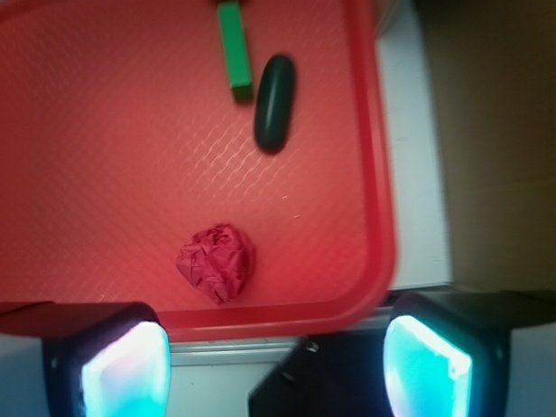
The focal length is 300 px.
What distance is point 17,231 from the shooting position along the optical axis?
225 millimetres

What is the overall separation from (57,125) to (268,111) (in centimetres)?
17.4

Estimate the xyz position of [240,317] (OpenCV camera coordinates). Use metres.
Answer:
(-0.028, 0.081, 0.219)

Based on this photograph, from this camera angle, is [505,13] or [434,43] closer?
[505,13]

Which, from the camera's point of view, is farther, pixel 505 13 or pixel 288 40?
pixel 288 40

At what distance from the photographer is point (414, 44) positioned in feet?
0.78

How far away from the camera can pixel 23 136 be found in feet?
0.75

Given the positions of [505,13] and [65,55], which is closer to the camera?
[505,13]

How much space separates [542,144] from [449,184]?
86 millimetres

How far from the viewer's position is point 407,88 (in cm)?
23.7

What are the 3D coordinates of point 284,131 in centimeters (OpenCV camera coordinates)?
(0.5, -5.7, 22.1)

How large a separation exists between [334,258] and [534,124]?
147mm

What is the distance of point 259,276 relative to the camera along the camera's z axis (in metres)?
0.23

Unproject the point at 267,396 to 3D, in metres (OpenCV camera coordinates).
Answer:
(-0.007, 0.137, 0.209)

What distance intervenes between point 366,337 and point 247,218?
0.12 m

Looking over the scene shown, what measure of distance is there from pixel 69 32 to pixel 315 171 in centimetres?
23.8

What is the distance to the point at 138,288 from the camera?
225mm

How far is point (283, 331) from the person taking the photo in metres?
0.21

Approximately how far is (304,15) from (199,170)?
0.488ft

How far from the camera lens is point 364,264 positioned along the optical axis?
0.749ft

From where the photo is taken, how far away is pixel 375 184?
221 millimetres
